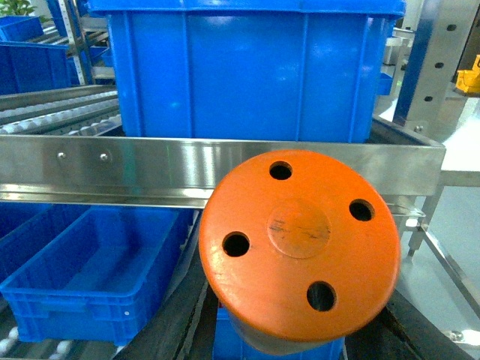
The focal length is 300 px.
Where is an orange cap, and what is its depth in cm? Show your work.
Location: (301, 244)
Edge pixels: (210, 199), (390, 295)
Span in the image = sqrt((390 - 210)**2 + (295 - 199)**2) = 204 px
Physical span ~ 4.5 cm
Distance = focal length * physical span / span in the image = 300 * 4.5 / 204 = 6.6 cm
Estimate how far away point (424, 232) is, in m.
1.386
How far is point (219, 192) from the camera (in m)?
0.070
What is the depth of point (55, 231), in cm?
105.4
